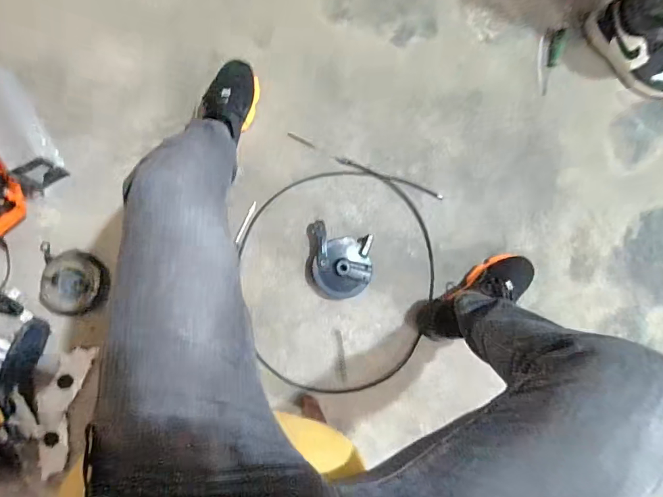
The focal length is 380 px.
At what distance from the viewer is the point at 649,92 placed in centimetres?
98.1

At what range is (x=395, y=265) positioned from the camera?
34.01 inches

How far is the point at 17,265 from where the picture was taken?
697mm

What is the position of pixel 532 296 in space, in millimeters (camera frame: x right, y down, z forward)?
(453, 109, 922)

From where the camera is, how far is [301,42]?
849 millimetres

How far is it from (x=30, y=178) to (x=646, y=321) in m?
1.353

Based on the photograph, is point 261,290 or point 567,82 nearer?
point 261,290

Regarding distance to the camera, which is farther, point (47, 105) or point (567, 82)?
point (567, 82)

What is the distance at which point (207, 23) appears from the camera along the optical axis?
2.628ft

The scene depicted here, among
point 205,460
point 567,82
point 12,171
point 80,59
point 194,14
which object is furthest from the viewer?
point 567,82

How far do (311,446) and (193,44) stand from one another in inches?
31.68

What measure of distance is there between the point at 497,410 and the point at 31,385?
80.1cm

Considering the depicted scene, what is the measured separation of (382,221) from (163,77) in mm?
567

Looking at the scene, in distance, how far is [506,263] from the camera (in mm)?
866

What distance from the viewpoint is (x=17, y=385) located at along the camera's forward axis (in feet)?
2.169

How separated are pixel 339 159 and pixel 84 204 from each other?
1.840 feet

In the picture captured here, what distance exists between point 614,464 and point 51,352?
877 millimetres

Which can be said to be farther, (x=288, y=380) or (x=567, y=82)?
(x=567, y=82)

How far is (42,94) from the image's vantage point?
2.229ft

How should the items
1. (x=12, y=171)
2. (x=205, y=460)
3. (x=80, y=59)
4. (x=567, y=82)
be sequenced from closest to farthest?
(x=205, y=460) → (x=12, y=171) → (x=80, y=59) → (x=567, y=82)

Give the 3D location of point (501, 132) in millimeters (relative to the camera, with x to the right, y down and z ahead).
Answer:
(385, -266, 918)

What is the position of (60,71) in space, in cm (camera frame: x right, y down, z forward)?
(-52.8, -34.6, 68.7)

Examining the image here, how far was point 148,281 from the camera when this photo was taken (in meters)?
0.319
